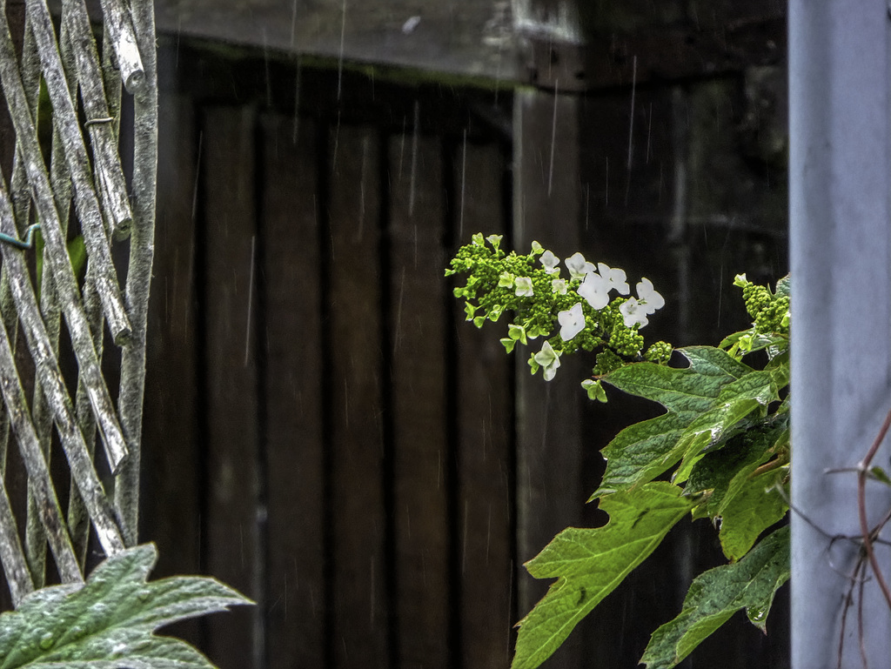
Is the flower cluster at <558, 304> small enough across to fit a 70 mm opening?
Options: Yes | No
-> No
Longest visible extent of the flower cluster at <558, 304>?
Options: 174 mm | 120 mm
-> 174 mm
